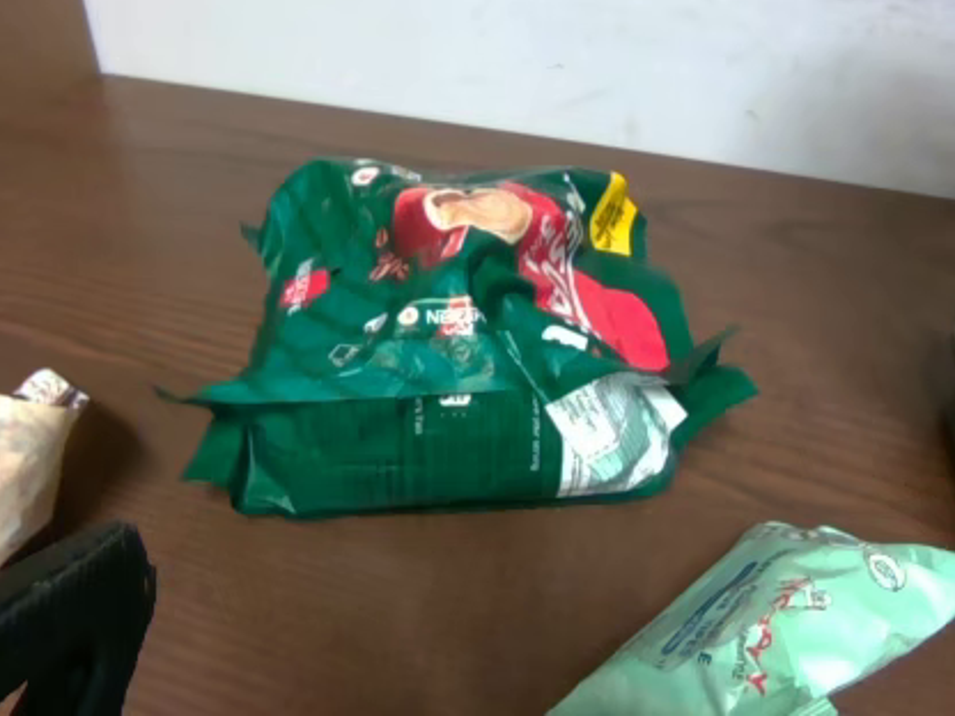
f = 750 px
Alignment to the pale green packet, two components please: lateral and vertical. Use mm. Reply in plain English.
The alignment correction needed for the pale green packet in the gripper's frame is 88 mm to the right and 100 mm down.
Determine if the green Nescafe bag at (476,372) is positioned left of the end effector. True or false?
true
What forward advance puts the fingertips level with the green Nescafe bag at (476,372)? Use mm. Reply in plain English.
The approach depth from the fingertips to the green Nescafe bag at (476,372) is about 165 mm.
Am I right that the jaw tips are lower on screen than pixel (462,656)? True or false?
False.
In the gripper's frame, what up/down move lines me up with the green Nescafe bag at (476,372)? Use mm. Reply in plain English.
In gripper coordinates, the vertical correction needed to align with the green Nescafe bag at (476,372) is 71 mm down.
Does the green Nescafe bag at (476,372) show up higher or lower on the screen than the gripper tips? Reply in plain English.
The green Nescafe bag at (476,372) is higher in the camera image.
